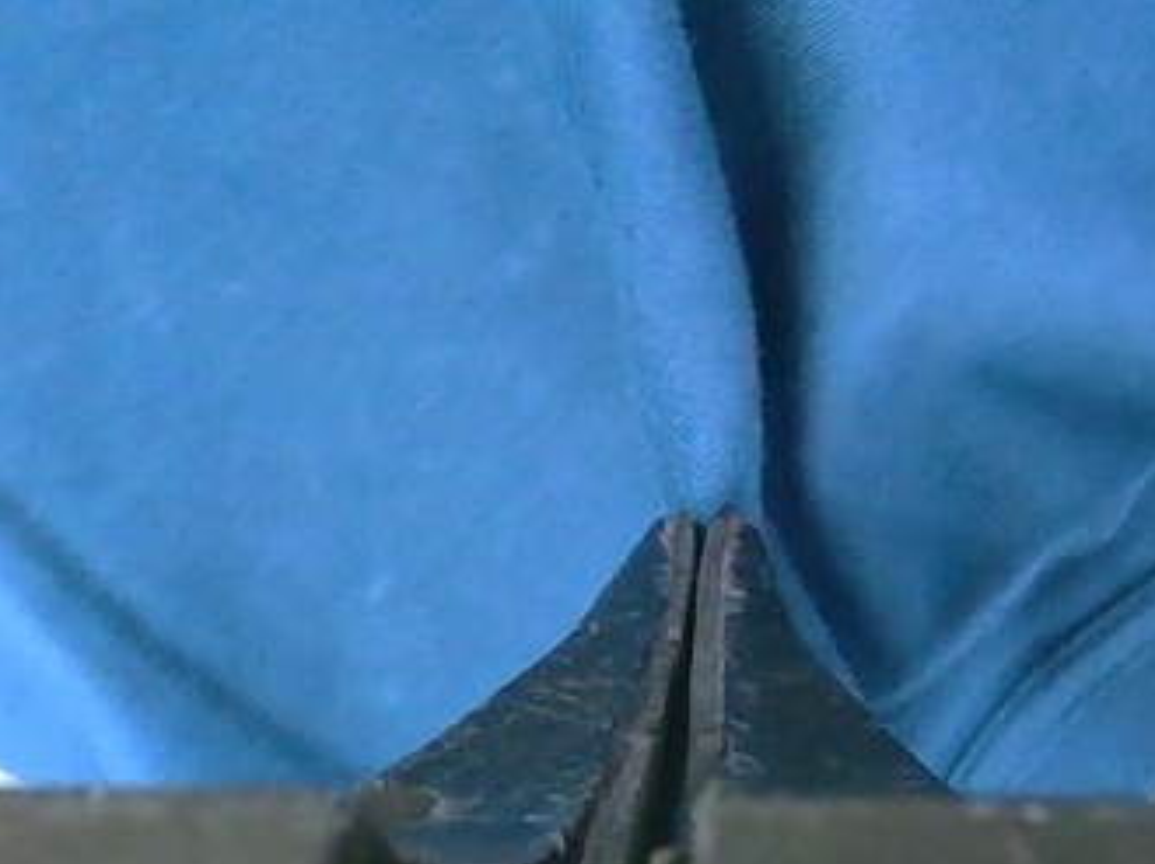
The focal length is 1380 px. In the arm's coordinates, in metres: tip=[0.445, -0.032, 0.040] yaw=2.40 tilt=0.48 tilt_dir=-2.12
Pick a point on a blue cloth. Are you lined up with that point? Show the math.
Blue cloth: at (698, 390)
Going straight down, the gripper lands at: (724, 479)
Error right in the image ≈ -0.001 m
Error up in the image ≈ 0.016 m
Image right, in the arm's axes = (cos(yaw), sin(yaw)) = (cos(2.40), sin(2.40)) = (-0.737, 0.675)
Image up, in the arm's axes = (-sin(yaw), cos(yaw)) = (-0.675, -0.737)
Move = error right × image right + error up × image up = -0.001 × (-0.737, 0.675) + 0.016 × (-0.675, -0.737) = (-0.010, -0.012) m
Goal = tip + move = (0.445, -0.032) + (-0.010, -0.012) = (0.435, -0.044) m
Length of the move = √((-0.010)² + (-0.012)²) = 0.016 m
Lined up (within 0.02 m)? 0.016 < 0.02, so yes
